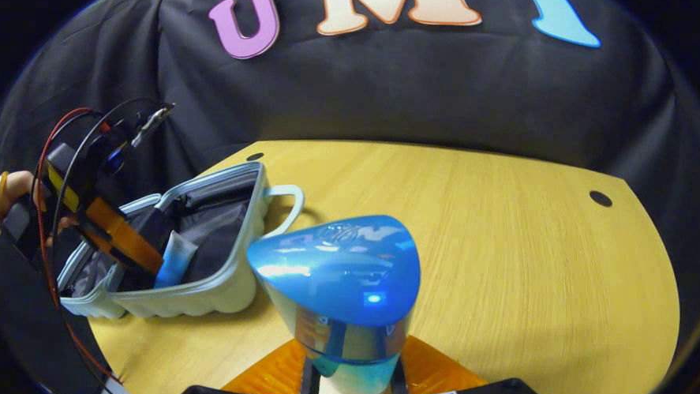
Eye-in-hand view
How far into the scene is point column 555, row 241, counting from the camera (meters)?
Looking through the camera, point column 555, row 241 is about 0.254 m away.
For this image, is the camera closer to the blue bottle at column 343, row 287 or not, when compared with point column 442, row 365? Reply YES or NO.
YES
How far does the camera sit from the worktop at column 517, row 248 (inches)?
The camera is separated from the worktop at column 517, row 248 by 10.3 in.
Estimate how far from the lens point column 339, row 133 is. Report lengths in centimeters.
The depth of point column 339, row 133 is 66.9 cm.
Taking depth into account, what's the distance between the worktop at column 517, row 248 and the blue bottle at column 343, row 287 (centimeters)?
The real-world distance between the worktop at column 517, row 248 and the blue bottle at column 343, row 287 is approximately 29.9 cm.
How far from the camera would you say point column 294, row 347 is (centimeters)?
From the lens, point column 294, row 347 is about 10.5 cm away.
